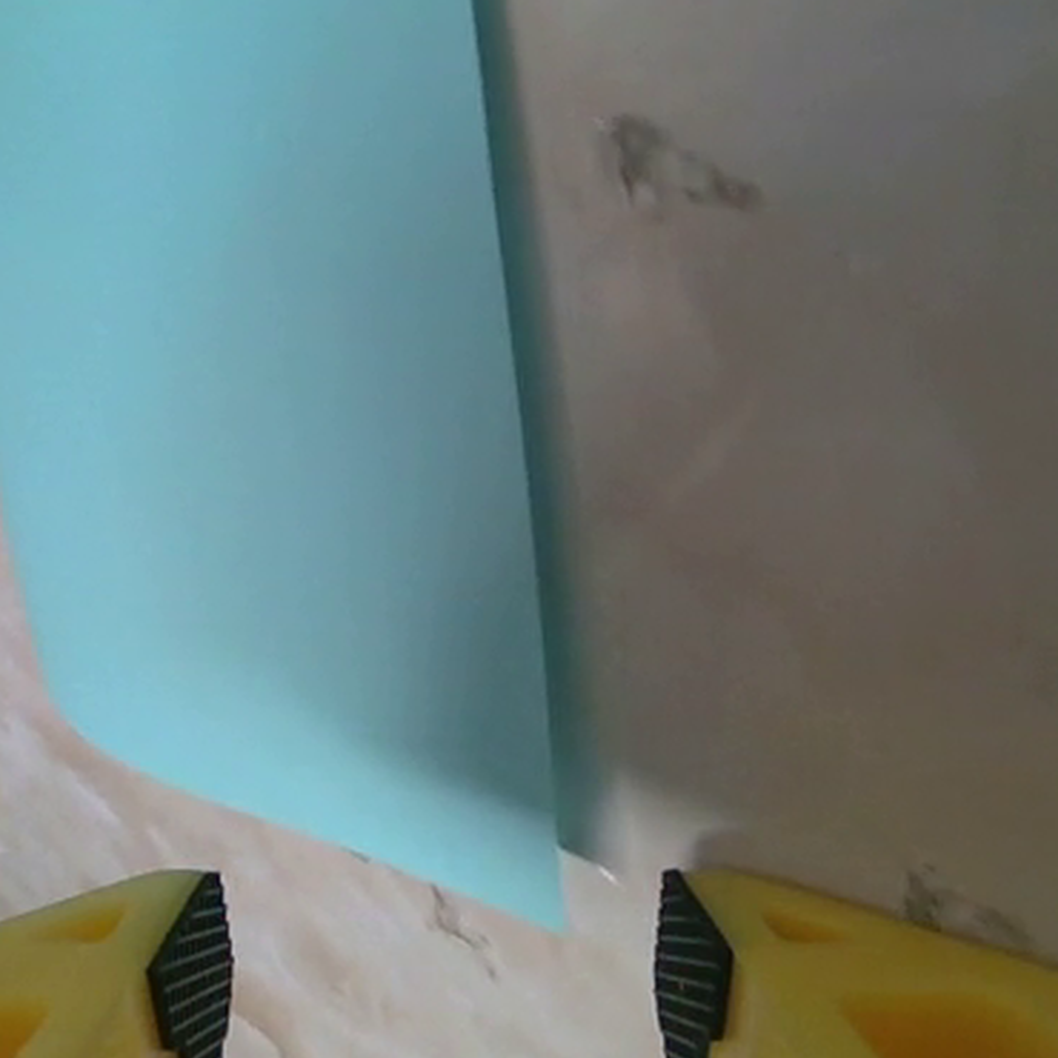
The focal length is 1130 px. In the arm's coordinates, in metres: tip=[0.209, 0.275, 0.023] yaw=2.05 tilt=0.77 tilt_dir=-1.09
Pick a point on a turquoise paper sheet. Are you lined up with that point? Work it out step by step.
Turquoise paper sheet: pixel (181, 21)
Spot straight below the gripper: (557, 833)
Offset right in the picture: about -0.046 m
Offset up in the picture: about 0.068 m
Picture right, in the arm's axes = (cos(yaw), sin(yaw)) = (cos(2.05), sin(2.05)) = (-0.461, 0.887)
Picture up, in the arm's axes = (-sin(yaw), cos(yaw)) = (-0.887, -0.461)
Move = offset right * picture right + offset up * picture up = -0.046 * (-0.461, 0.887) + 0.068 * (-0.887, -0.461) = (-0.039, -0.072) m
Goal = tip + move = (0.209, 0.275) + (-0.039, -0.072) = (0.170, 0.203) m
Distance to move = sqrt((-0.039)^2 + (-0.072)^2) = 0.082 m
Lined up (within 0.02 m)? 0.082 >= 0.02, so no
